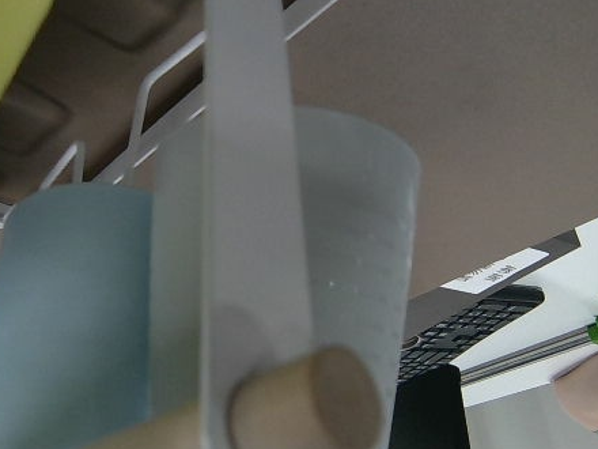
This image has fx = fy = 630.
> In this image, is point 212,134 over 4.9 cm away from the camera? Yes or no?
Yes.
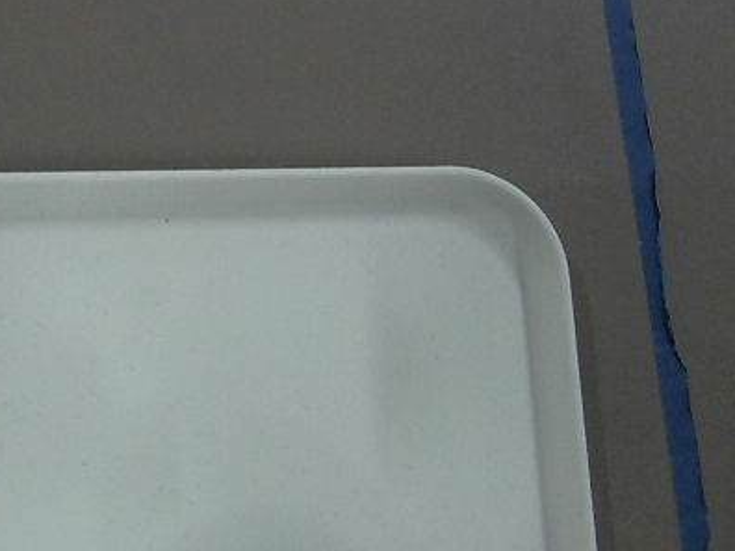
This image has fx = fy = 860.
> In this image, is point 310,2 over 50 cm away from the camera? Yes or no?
No.
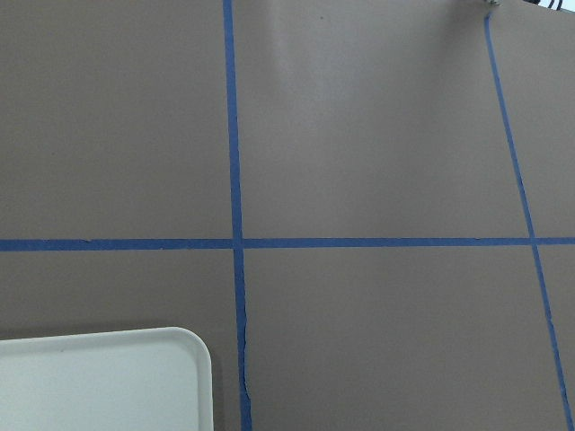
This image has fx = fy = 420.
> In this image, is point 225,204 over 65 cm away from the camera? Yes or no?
No.
